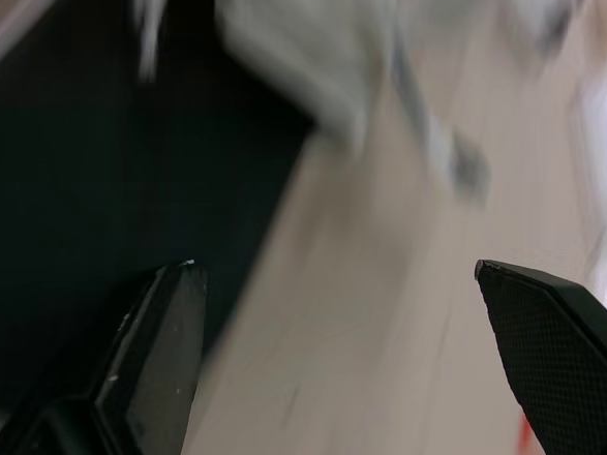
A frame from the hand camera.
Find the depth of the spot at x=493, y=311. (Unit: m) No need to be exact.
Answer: The image puts the spot at x=493, y=311 at a depth of 0.09 metres.
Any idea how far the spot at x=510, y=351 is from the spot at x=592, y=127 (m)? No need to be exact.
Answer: Going straight from the spot at x=510, y=351 to the spot at x=592, y=127 covers 0.42 metres.
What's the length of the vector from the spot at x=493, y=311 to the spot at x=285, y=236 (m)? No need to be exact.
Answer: Between the spot at x=493, y=311 and the spot at x=285, y=236, the distance is 0.06 metres.
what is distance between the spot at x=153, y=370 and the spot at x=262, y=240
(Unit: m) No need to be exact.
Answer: A straight line from the spot at x=153, y=370 to the spot at x=262, y=240 would be 0.06 metres long.
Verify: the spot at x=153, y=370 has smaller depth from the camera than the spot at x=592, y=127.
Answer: yes
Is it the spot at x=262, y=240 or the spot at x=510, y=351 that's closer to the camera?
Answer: Of the spot at x=262, y=240 and the spot at x=510, y=351, the lower depth value goes to the spot at x=510, y=351.
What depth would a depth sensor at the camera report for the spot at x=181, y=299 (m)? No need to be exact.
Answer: From where the picture was taken, the spot at x=181, y=299 is about 0.08 metres away.
